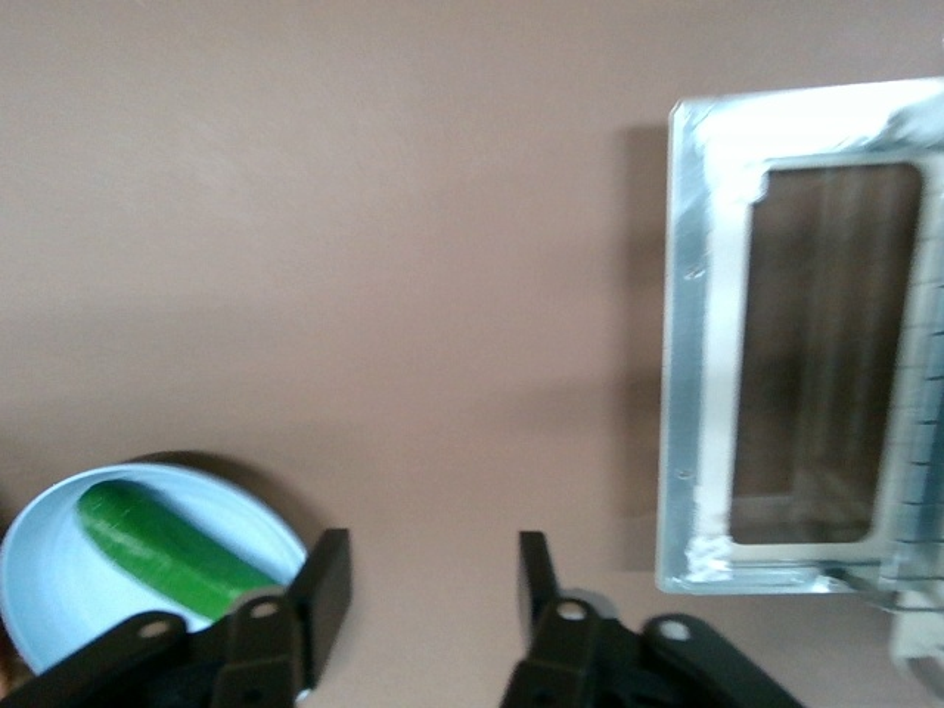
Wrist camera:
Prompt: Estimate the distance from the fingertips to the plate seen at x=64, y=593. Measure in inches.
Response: 15.2 in

